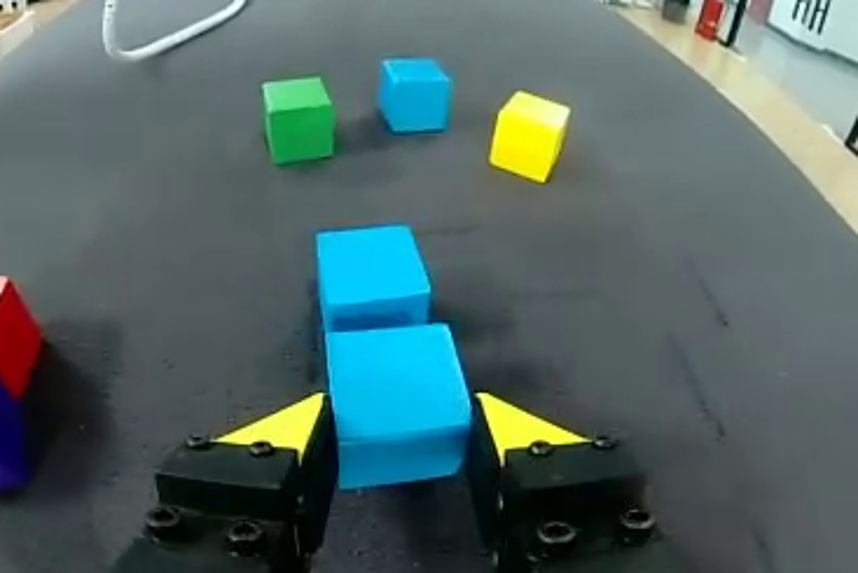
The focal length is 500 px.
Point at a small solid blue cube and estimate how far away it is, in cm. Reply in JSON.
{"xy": [400, 403], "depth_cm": 10.0}
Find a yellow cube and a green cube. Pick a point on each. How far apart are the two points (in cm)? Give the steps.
Yellow cube: at (531, 122), depth ≈ 22.6 cm
Green cube: at (298, 104), depth ≈ 21.7 cm
Gap across the image ≈ 10.9 cm
Depth gap = 22.6 - 21.7 = 0.9 cm
Distance = √(gap across the image² + depth gap²) = √(10.9² + 0.9²) = 10.9 cm
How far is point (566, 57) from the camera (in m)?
0.389
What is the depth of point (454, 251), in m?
0.195
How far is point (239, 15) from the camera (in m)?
0.403
